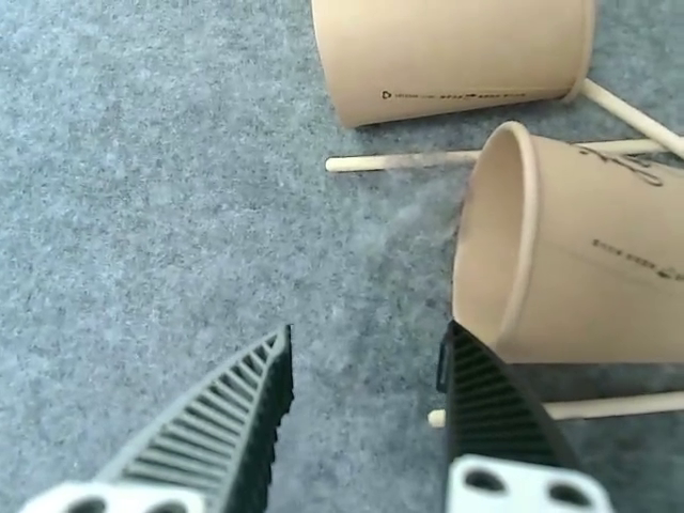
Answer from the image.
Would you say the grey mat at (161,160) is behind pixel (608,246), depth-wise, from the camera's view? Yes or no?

yes

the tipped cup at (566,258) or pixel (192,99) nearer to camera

the tipped cup at (566,258)

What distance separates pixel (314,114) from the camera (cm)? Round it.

21 centimetres

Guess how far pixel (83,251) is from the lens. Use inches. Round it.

8 inches

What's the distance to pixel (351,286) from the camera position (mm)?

187 millimetres

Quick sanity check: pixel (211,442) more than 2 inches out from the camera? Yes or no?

yes

